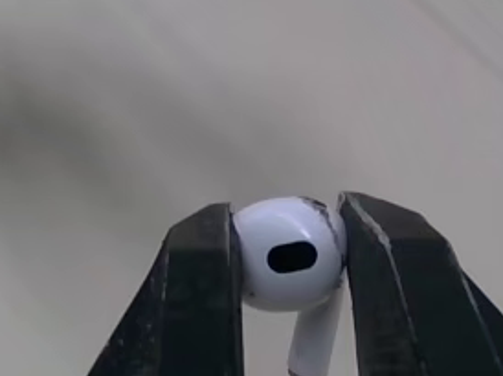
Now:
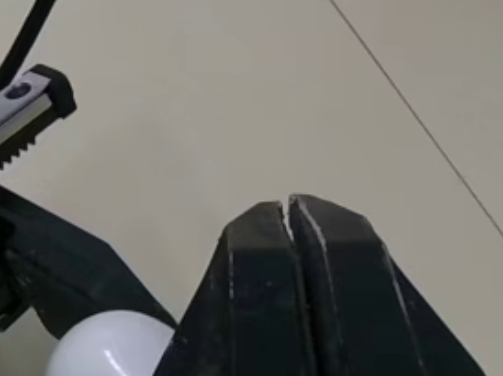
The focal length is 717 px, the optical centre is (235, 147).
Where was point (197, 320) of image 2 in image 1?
on the gripper
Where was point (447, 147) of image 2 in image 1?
out of view
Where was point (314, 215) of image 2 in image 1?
on the gripper
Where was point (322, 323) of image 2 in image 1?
on the gripper
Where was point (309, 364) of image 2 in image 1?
on the gripper
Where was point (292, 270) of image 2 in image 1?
on the gripper
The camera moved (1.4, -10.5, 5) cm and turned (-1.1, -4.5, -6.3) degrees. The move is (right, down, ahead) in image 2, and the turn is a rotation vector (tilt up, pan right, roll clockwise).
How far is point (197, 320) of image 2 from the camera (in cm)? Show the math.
In image 1: it moves with the camera, so can't triangulate
Depth: about 7.2 cm
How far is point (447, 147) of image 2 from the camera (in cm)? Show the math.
In image 1: out of view, so can't triangulate
Depth: about 33.8 cm
